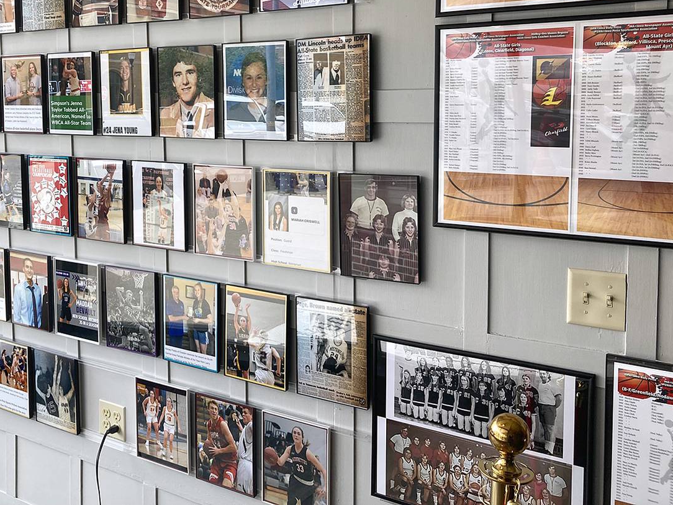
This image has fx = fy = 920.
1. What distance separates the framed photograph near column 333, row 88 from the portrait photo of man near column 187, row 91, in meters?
0.438 meters
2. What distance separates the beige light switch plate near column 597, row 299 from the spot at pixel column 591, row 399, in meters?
0.214 meters
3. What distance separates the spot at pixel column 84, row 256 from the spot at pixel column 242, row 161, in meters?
0.640 meters
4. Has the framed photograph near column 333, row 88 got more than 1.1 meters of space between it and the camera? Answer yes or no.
yes
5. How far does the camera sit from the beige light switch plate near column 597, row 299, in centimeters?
190.6 centimeters
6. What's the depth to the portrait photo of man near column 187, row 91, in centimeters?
239.3 centimeters
